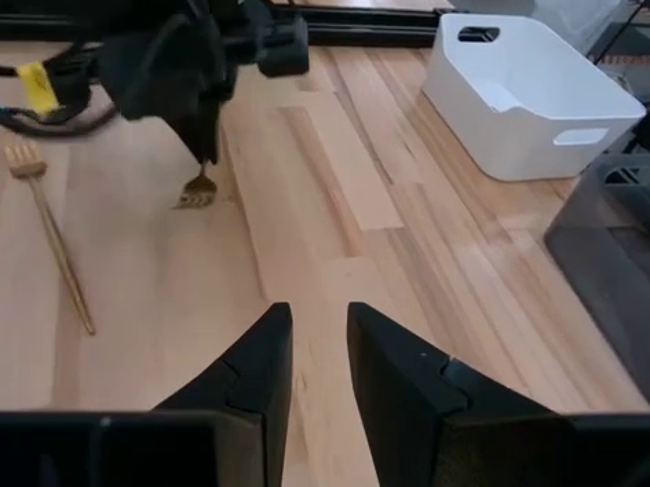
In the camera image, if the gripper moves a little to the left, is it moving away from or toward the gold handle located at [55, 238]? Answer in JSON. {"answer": "toward"}
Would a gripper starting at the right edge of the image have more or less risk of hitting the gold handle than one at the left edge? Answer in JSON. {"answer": "less"}
